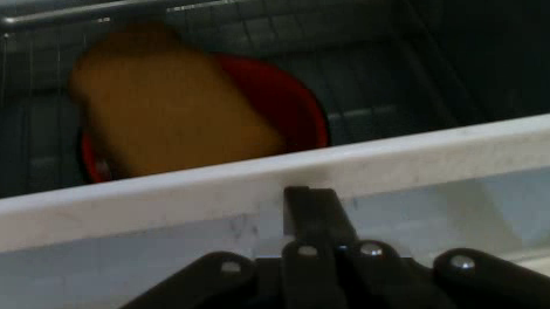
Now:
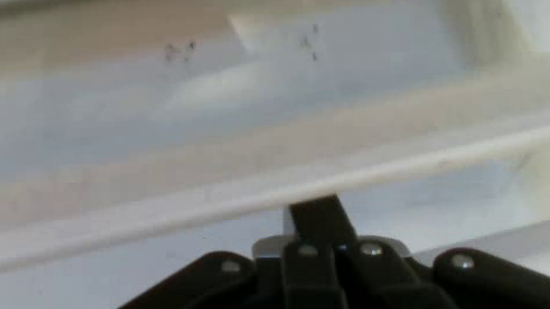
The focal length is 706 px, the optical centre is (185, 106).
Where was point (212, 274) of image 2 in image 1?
on the gripper
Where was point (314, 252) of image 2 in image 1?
on the gripper
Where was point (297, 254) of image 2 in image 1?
on the gripper
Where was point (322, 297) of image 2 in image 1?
on the gripper
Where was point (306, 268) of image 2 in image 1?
on the gripper
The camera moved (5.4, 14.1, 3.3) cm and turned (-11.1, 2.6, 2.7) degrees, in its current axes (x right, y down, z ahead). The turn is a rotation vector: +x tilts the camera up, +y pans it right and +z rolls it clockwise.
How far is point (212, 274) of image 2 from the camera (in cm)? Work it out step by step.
Match in image 1: it moves with the camera, so can't triangulate
Estimated depth ≈ 13.0 cm
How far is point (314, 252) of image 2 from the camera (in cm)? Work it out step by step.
Match in image 1: it moves with the camera, so can't triangulate
Estimated depth ≈ 13.5 cm
